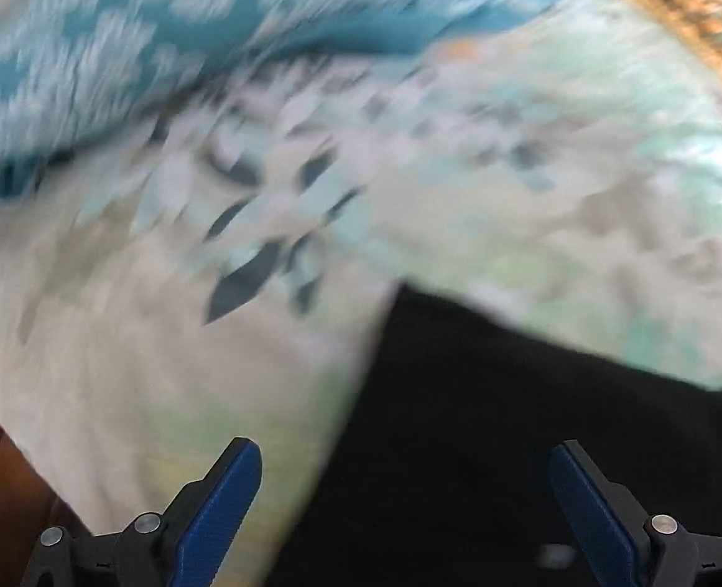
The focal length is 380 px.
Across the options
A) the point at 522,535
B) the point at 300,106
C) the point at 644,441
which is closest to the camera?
the point at 522,535

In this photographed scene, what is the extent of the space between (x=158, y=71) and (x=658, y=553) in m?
0.34

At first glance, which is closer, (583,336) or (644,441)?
(644,441)

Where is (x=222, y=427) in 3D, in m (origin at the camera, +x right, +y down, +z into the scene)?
(-0.064, 0.059, 0.159)

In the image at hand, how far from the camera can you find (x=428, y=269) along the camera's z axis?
0.21 m

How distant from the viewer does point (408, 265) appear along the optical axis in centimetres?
20.9

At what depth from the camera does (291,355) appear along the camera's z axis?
17.9 cm

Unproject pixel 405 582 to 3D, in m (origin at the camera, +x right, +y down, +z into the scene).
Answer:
(0.015, 0.114, 0.120)

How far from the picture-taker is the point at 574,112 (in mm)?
301

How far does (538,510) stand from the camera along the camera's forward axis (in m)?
0.14

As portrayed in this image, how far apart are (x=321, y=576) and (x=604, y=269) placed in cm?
24.4

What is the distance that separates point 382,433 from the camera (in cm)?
15.6

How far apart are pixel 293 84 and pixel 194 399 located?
0.816 ft

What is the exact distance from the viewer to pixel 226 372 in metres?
0.17

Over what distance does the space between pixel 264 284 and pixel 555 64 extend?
1.317ft

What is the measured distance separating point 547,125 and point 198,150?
0.922 ft

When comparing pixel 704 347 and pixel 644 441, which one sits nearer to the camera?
pixel 644 441

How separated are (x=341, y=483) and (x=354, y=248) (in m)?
0.12

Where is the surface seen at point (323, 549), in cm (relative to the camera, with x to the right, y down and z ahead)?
(-1.8, 10.3, 13.0)

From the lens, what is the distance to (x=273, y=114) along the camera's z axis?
0.26 metres

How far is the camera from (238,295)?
0.630ft

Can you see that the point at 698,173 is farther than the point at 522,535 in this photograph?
Yes

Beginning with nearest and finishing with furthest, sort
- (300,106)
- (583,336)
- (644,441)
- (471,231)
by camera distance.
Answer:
(644,441), (583,336), (471,231), (300,106)
